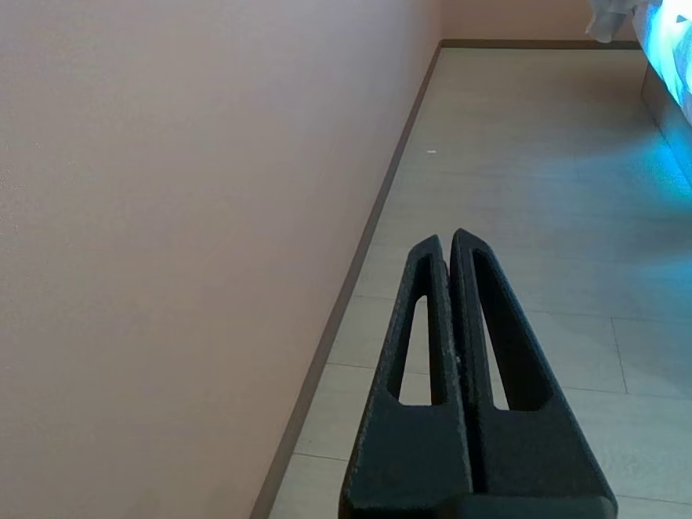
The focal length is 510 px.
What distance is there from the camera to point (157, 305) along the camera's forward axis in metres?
0.51

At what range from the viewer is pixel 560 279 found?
111.8 centimetres

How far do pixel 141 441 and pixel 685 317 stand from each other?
3.325ft

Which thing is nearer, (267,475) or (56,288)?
(56,288)

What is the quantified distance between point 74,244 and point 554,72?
7.401ft

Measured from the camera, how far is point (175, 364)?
54.6 centimetres

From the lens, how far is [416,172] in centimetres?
158.4

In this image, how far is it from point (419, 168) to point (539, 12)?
144.5cm

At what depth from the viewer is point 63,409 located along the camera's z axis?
1.335 feet

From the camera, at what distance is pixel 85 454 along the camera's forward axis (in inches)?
16.94

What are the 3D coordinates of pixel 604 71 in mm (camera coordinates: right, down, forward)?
(1135, -826, 2144)

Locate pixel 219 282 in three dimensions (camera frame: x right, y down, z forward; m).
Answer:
(-0.146, 0.027, 0.621)

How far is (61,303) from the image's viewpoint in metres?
0.40

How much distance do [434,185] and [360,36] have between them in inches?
20.21

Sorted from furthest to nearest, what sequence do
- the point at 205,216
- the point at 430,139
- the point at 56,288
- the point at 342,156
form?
the point at 430,139, the point at 342,156, the point at 205,216, the point at 56,288

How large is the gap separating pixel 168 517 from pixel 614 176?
56.36 inches

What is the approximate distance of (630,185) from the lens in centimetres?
140.2

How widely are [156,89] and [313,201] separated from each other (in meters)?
0.45

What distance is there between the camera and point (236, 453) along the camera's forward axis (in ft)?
2.25

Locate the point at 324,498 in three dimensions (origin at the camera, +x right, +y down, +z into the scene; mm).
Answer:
(-32, 373, 797)

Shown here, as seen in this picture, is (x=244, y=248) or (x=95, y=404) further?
(x=244, y=248)

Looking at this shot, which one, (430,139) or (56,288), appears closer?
(56,288)

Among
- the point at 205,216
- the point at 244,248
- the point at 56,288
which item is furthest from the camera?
the point at 244,248
